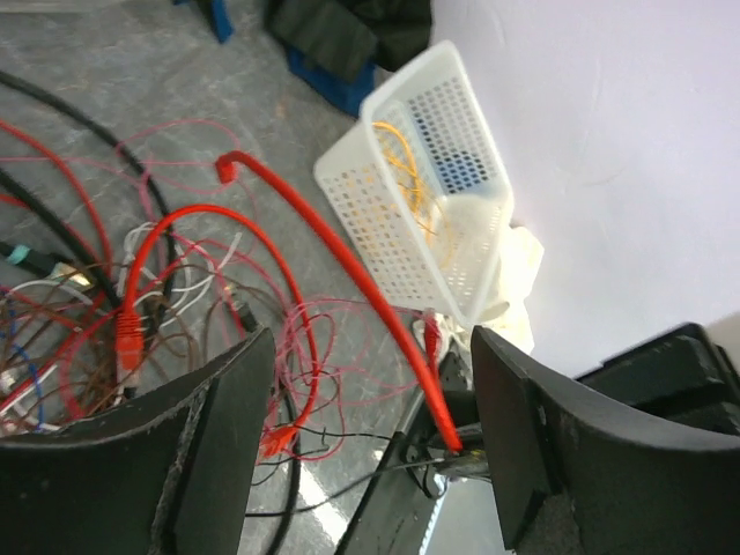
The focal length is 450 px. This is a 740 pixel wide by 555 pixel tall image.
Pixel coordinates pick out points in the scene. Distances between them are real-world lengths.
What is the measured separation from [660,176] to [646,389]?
21.63 inches

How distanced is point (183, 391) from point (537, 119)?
2.253 ft

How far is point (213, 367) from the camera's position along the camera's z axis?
4.13 inches

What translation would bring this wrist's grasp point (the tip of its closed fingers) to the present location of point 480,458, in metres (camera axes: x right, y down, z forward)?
(0.048, 0.062, 0.053)

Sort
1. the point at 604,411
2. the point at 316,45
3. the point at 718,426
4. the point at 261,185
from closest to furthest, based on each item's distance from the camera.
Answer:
the point at 604,411, the point at 718,426, the point at 261,185, the point at 316,45

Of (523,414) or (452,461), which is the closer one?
(523,414)

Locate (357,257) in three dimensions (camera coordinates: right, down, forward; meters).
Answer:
(-0.022, -0.025, 0.526)

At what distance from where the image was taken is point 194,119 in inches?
14.61

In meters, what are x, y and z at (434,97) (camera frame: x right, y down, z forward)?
(0.085, -0.269, 0.669)

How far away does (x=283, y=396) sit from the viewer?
0.40 metres

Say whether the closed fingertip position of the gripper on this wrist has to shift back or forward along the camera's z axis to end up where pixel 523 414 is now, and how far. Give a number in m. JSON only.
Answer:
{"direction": "back", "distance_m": 0.056}

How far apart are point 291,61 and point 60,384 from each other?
37.8cm

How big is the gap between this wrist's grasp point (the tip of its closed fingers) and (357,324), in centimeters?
35.9

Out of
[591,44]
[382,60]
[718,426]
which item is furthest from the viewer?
[591,44]

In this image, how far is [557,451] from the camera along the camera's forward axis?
0.252 feet

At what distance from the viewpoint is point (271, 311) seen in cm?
40.3

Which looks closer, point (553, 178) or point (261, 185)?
point (261, 185)

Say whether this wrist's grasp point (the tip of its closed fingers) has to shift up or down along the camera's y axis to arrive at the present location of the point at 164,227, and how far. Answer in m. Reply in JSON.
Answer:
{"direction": "up", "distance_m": 0.054}

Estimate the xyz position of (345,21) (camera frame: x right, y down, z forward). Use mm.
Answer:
(-33, -271, 472)

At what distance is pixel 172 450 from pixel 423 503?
21.11 inches

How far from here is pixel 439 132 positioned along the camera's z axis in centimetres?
69.5

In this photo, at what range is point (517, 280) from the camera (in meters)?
0.67

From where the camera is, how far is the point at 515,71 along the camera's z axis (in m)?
0.64

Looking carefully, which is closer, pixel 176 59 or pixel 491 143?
pixel 176 59

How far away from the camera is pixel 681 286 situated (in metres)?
0.70

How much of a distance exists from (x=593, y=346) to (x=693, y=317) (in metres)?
0.16

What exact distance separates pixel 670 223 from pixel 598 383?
0.56 metres
